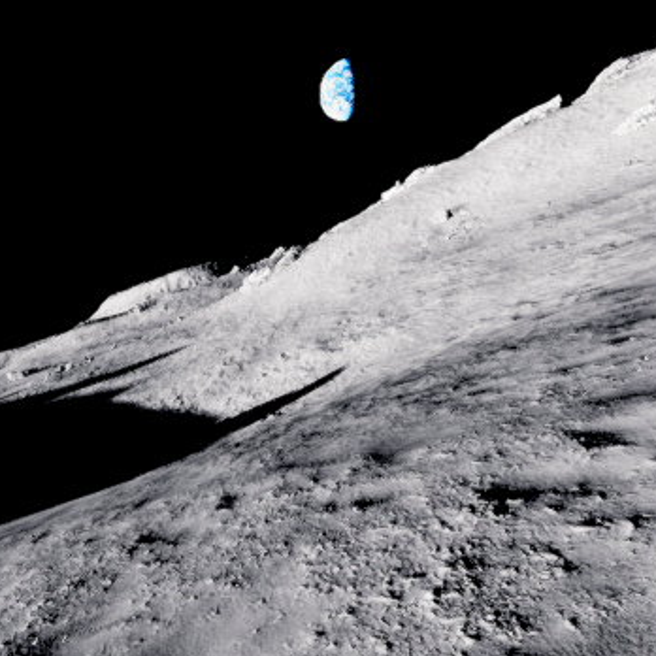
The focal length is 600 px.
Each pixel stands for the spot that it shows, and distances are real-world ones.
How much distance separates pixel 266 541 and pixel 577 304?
42.9 feet

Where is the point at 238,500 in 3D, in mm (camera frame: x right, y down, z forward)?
(-1100, 2096, 7041)

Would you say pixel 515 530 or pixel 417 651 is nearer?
pixel 417 651

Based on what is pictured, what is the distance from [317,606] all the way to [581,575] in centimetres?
163

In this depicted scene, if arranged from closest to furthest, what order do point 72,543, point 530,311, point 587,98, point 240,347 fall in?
1. point 72,543
2. point 530,311
3. point 240,347
4. point 587,98

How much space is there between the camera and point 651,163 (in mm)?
55458

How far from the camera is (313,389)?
115 ft

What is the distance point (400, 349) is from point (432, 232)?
127ft

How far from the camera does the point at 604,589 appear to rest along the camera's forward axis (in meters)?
3.19

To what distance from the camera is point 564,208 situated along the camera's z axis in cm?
5545

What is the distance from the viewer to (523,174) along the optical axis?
70336mm

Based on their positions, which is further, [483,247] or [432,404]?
[483,247]

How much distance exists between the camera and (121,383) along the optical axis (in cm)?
7154

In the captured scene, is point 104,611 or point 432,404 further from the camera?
point 432,404

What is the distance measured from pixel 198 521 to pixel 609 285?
14.6 meters

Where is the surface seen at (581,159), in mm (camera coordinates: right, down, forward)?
(24820, -16458, 65433)

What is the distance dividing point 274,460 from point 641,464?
5.37m

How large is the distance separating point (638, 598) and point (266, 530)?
11.3ft

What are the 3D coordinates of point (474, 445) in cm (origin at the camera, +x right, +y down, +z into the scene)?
(141, 120, 611)

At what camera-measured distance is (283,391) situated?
1550 inches

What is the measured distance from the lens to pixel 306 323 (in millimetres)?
57643

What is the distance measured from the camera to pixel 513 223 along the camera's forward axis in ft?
197

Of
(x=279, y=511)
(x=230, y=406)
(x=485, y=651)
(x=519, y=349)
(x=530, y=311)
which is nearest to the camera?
(x=485, y=651)
